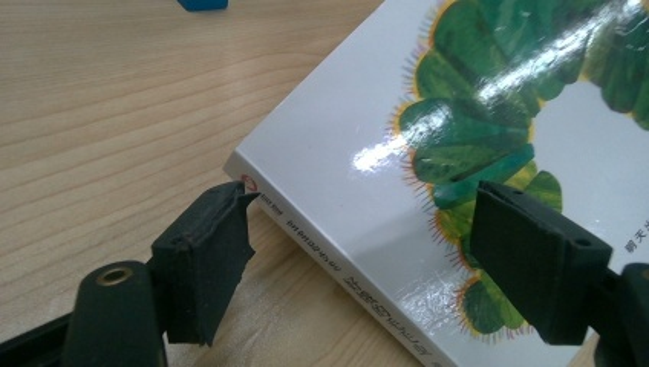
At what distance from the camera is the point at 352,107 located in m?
0.103

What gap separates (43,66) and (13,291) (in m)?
0.105

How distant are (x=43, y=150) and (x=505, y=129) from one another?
0.592 ft

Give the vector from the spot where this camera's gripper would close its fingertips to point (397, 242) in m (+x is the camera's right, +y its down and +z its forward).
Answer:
(0.015, 0.013, 0.002)

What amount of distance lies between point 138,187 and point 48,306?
4.9 centimetres

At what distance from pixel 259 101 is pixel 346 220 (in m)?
0.099

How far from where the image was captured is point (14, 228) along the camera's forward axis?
0.366 ft

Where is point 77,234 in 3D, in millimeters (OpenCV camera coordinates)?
(-88, 18, 116)

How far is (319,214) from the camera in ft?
0.362

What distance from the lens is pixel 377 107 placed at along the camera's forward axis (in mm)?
108

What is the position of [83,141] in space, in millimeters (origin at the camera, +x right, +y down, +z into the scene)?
(-101, -17, 137)

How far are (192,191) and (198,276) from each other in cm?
8.3

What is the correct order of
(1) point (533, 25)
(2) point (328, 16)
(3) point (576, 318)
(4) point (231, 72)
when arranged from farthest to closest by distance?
(2) point (328, 16) > (4) point (231, 72) > (1) point (533, 25) > (3) point (576, 318)

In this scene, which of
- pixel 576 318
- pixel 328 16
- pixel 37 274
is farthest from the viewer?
pixel 328 16

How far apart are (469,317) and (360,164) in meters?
0.067

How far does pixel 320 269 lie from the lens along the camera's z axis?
13.8 cm

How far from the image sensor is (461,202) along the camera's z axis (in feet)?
0.390

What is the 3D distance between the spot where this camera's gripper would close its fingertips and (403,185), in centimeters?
1.9

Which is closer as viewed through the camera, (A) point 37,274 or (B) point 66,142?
(A) point 37,274

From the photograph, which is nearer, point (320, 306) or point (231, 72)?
point (320, 306)

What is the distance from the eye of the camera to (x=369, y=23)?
4.49 inches

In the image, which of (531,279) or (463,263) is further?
(463,263)

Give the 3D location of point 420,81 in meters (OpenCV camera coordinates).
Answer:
(0.033, -0.036, 0.117)

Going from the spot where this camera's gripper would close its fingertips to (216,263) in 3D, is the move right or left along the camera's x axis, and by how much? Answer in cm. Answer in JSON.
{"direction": "left", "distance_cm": 3.4}

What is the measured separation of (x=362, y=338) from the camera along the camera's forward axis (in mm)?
127

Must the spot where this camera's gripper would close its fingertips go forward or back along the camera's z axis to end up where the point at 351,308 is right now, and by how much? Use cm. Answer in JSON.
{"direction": "forward", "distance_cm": 1.9}

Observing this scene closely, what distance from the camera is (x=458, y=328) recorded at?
11.6 cm
